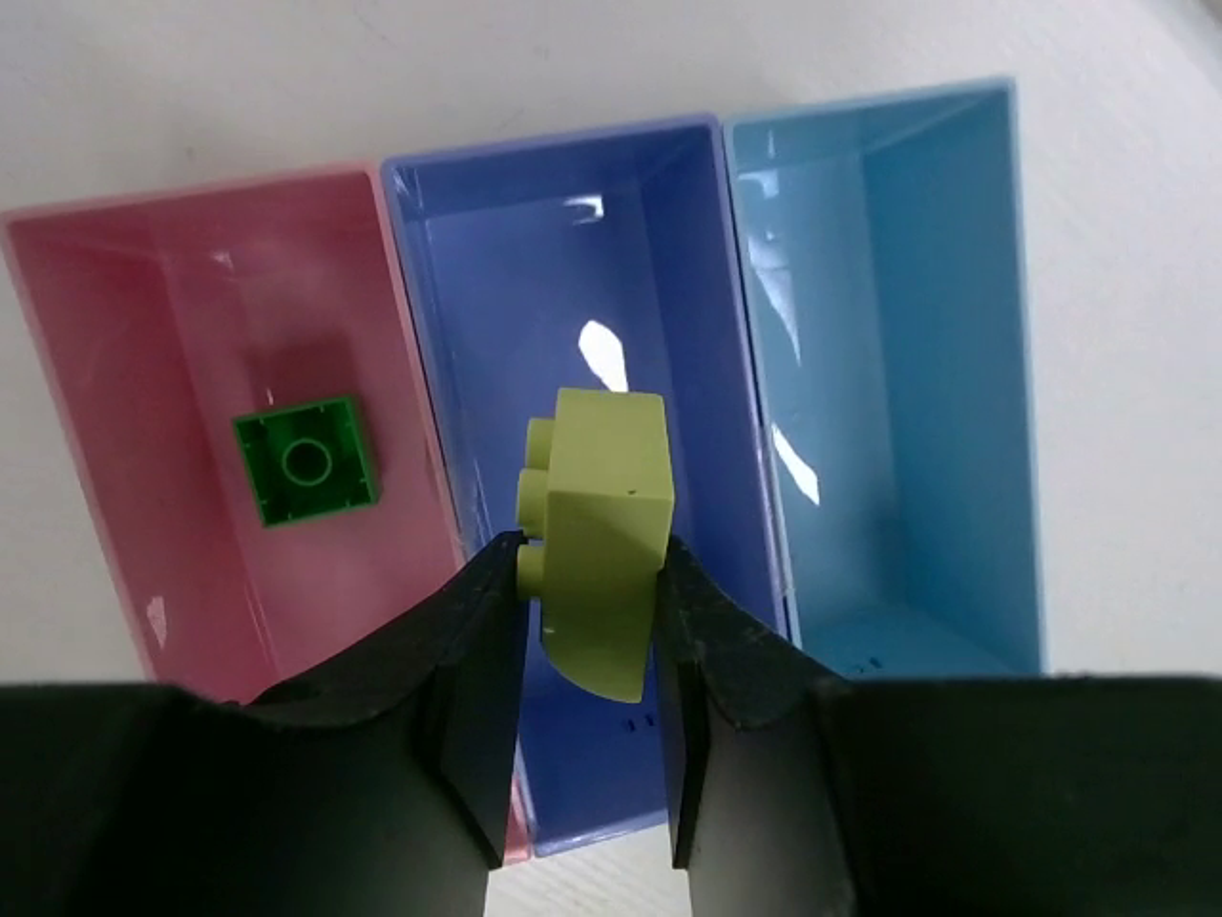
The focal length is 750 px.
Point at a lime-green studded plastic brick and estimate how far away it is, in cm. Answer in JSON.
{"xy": [596, 486], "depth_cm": 12.2}
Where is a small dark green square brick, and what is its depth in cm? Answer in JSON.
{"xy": [308, 457], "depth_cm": 21.6}
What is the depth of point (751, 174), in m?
0.23
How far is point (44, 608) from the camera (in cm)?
22.4
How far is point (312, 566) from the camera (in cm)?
23.2
